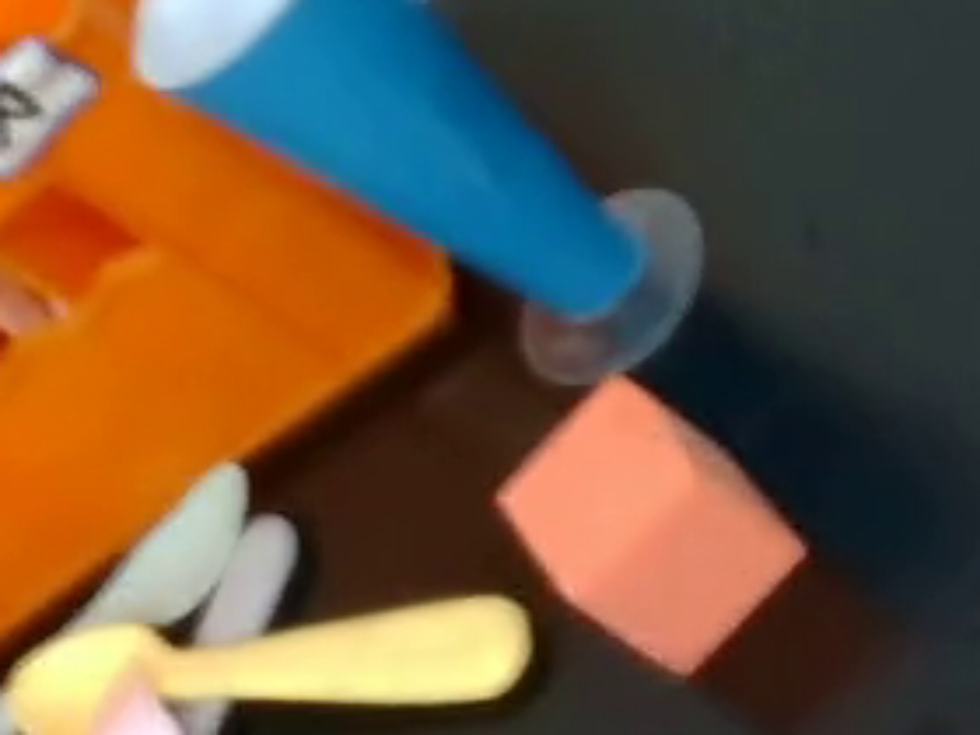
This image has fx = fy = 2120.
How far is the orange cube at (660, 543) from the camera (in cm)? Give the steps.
Real span ≈ 5.4 cm
Endpoints: (550, 433), (743, 626)
Span in pixels = √((743 - 550)² + (626 - 433)²) = 273 px
Distance = focal length × real span / span in pixels = 2120 × 5.4 / 273 = 41.9 cm
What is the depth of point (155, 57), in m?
0.46
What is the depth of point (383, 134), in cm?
45.2
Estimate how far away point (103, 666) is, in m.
0.55
